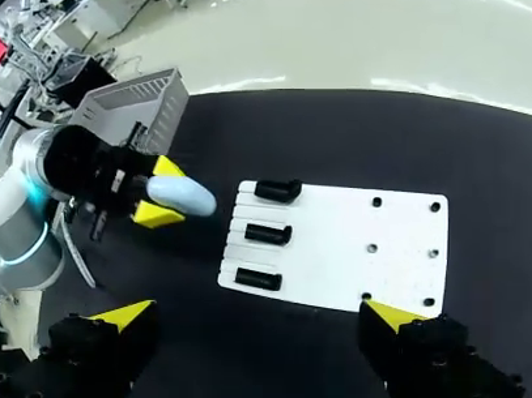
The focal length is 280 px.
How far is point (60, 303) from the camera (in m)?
0.461
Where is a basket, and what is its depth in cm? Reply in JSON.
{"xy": [132, 107], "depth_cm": 59.1}
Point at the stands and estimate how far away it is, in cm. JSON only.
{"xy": [267, 234], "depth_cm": 34.9}
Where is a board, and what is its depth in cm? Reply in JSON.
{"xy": [350, 249], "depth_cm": 33.1}
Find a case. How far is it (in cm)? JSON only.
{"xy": [186, 196], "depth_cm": 20.1}
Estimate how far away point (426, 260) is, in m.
0.296
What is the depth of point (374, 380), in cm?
27.0
